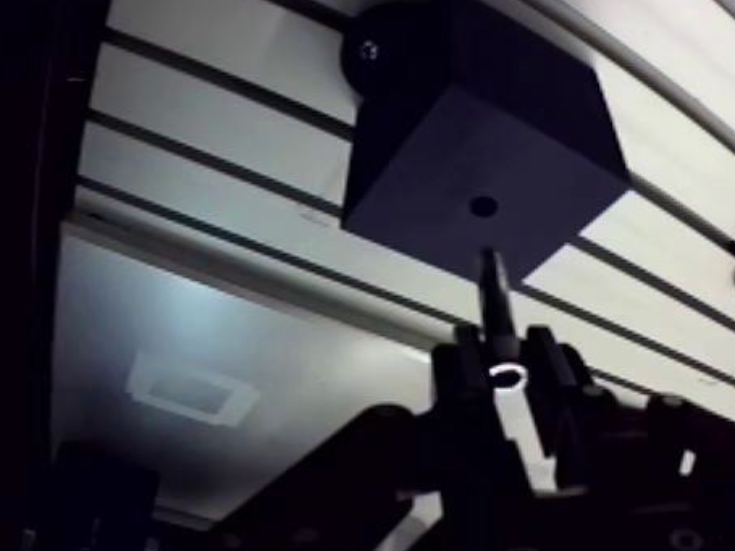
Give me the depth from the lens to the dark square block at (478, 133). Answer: 18.5 centimeters
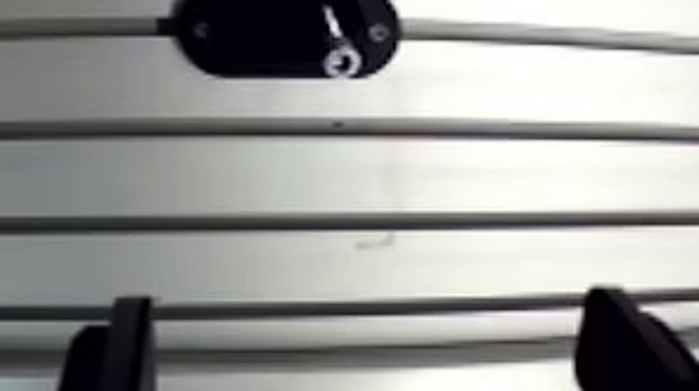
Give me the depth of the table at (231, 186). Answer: 44.9 centimeters
